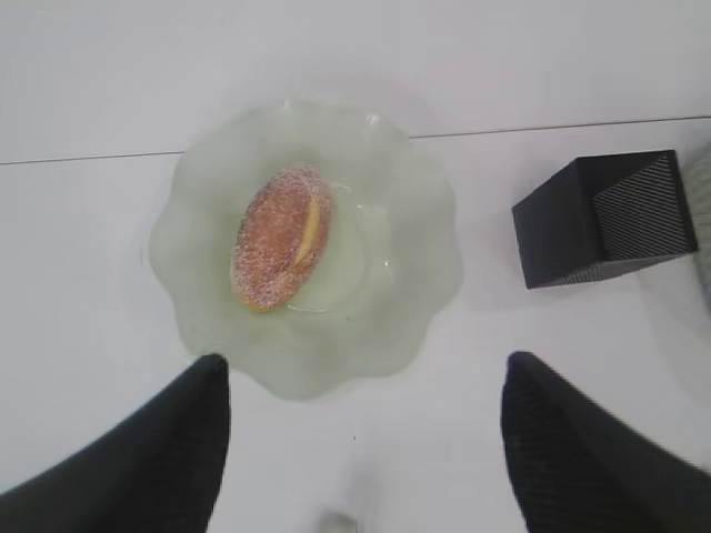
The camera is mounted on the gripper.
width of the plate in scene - 8 inches
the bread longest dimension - 5 inches
